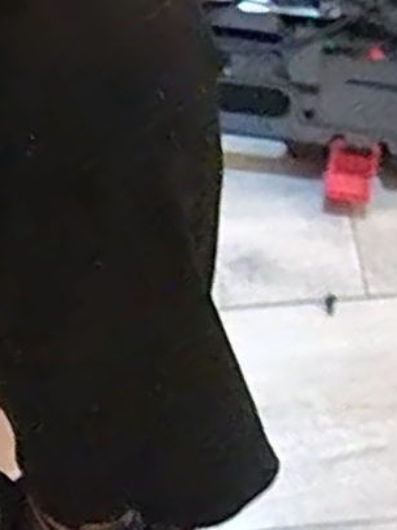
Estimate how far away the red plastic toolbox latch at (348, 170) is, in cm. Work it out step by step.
Endpoints: (343, 140), (330, 206)
Real span ≈ 6.2 cm
Span in the image = √((343 - 330)² + (206 - 140)²) = 67 px
Focal length ≈ 870 px
Depth = focal length × real span / span in the image = 870 × 6.2 / 67 = 80.5 cm
